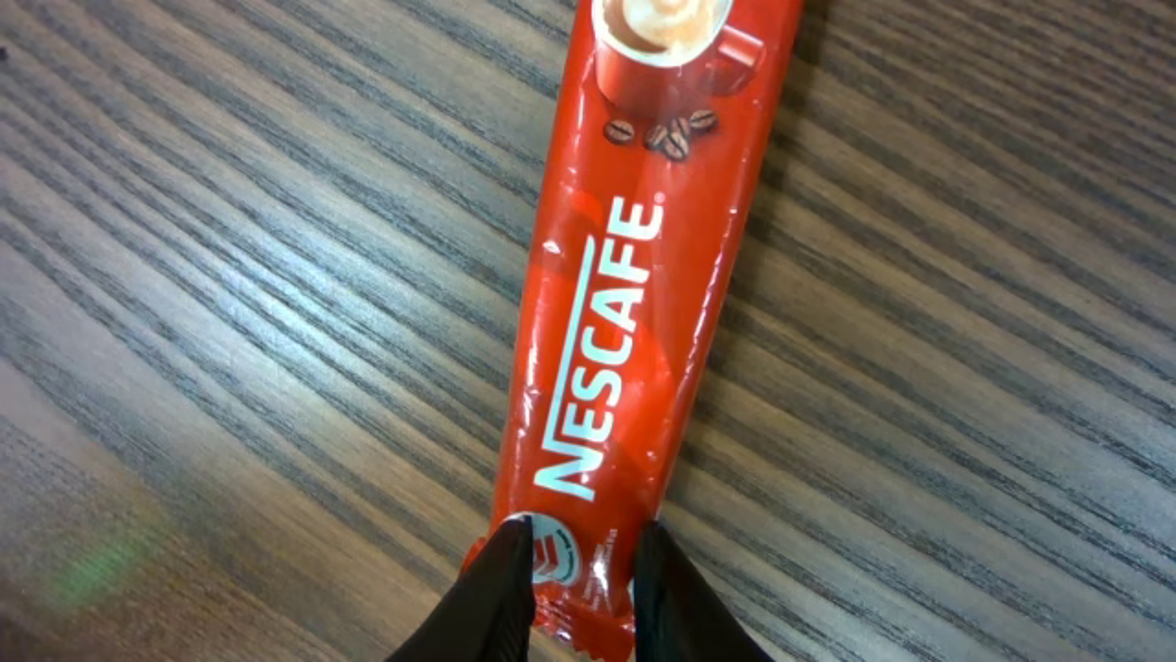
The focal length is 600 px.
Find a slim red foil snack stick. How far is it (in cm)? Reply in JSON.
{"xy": [675, 61], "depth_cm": 7.6}
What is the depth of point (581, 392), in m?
0.087
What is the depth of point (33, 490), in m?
0.146
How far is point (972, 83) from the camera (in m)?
0.080
